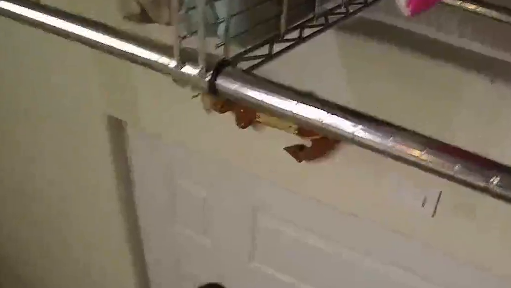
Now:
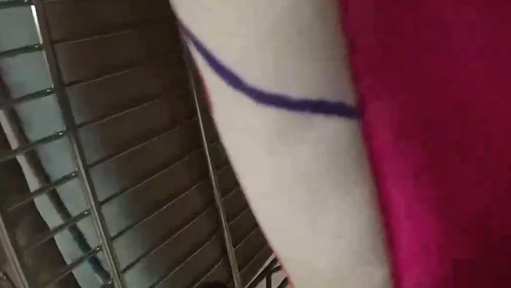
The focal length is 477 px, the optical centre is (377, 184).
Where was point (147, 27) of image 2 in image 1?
out of view
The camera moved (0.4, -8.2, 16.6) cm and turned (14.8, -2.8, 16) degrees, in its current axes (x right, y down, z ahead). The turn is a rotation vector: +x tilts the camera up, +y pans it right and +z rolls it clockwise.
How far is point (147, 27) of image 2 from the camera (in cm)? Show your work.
Same point in image 1: out of view, so can't triangulate
Depth by eye ~ 25.5 cm
